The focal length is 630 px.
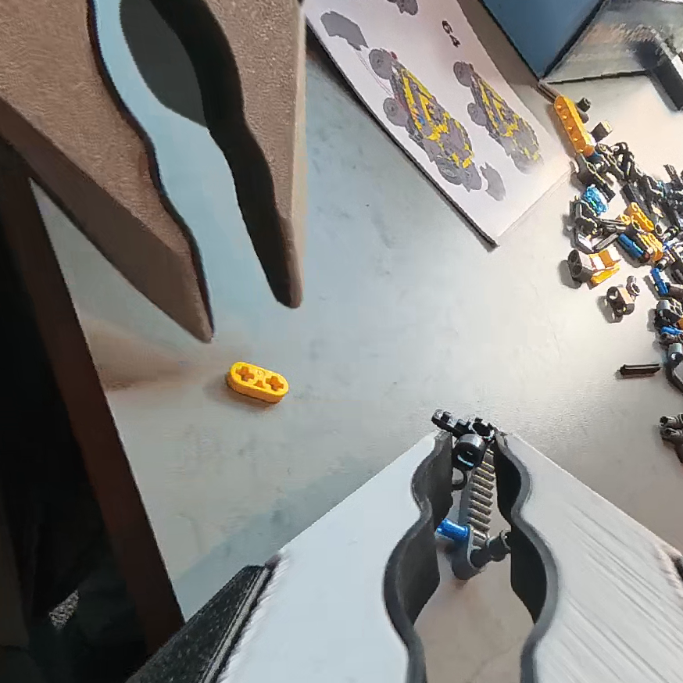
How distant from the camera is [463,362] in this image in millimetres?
230

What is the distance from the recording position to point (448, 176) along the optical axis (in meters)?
0.295

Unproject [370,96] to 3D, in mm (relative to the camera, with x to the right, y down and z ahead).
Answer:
(18, -93, 293)

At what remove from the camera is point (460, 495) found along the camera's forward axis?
0.190 metres

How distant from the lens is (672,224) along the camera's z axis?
407mm

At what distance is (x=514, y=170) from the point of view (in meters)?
0.329

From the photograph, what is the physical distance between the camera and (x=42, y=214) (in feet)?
0.612

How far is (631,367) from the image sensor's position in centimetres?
27.9

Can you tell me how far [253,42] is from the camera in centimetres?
15.9

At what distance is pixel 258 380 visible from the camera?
0.591 ft

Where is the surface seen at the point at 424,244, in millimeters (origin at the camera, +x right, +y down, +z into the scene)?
(36, -34, 260)
